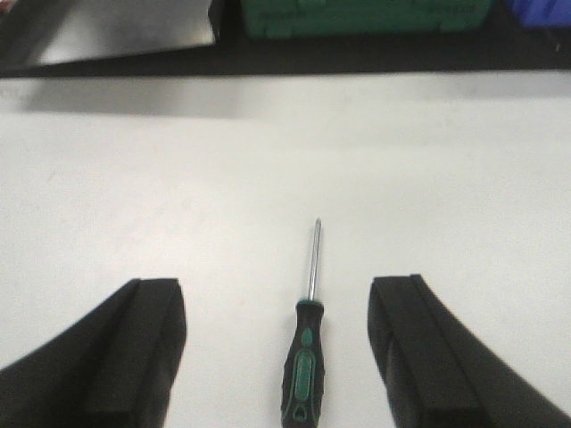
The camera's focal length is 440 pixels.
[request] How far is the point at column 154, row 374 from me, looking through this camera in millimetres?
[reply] 86 mm
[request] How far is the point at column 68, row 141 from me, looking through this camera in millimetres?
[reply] 560 mm
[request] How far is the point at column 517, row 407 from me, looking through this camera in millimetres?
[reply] 68 mm
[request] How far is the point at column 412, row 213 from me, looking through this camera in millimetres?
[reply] 473 mm
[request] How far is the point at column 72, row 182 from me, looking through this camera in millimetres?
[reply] 514 mm
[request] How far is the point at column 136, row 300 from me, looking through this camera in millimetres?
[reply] 100 mm
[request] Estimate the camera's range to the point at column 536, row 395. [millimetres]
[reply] 71 mm
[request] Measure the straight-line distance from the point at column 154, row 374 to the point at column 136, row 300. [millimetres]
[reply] 19 mm
